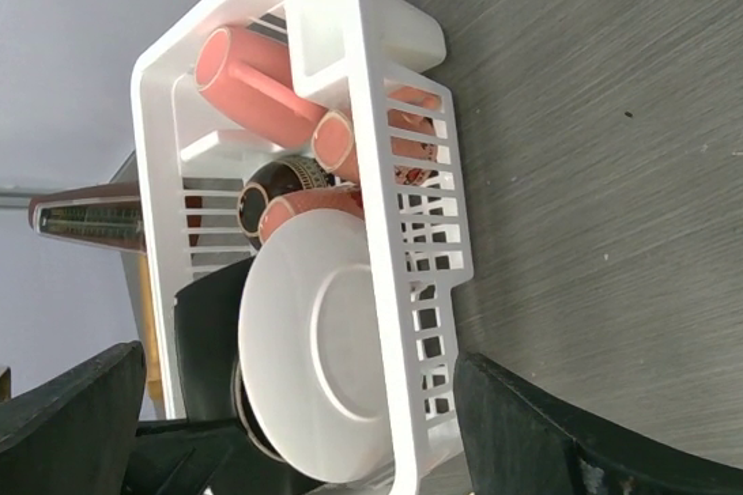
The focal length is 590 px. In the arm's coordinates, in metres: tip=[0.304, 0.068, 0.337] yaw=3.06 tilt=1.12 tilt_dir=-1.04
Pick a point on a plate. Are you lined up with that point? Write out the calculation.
Plate: at (309, 328)
Spot straight below the gripper: (708, 307)
Gap right in the image ≈ -0.179 m
Gap up in the image ≈ -0.017 m
Image right, in the arm's axes = (cos(yaw), sin(yaw)) = (cos(3.06), sin(3.06)) = (-0.997, 0.082)
Image up, in the arm's axes = (-sin(yaw), cos(yaw)) = (-0.082, -0.997)
Move = gap right × image right + gap up × image up = -0.179 × (-0.997, 0.082) + (-0.017) × (-0.082, -0.997) = (0.180, 0.002) m
New position = tip + move = (0.304, 0.068) + (0.180, 0.002) = (0.484, 0.070) m
Distance to move = √(0.180² + 0.002²) = 0.180 m
Lined up (within 0.02 m)? 0.180 ≥ 0.02, so no
